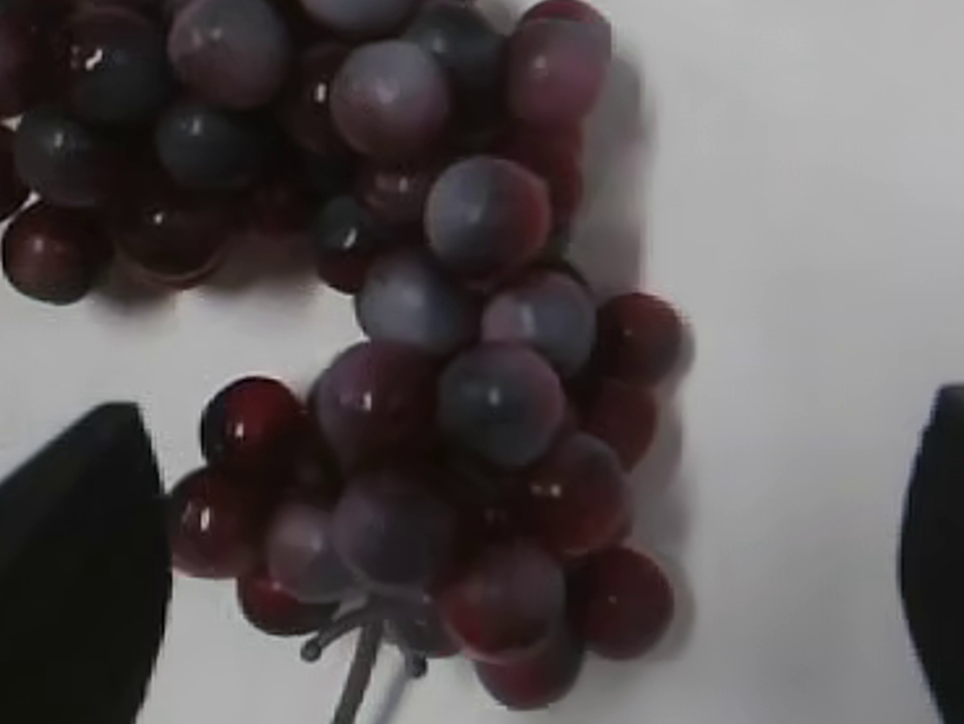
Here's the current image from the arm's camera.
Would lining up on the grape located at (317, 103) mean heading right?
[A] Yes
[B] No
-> B
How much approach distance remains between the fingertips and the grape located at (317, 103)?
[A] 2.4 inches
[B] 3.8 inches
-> B
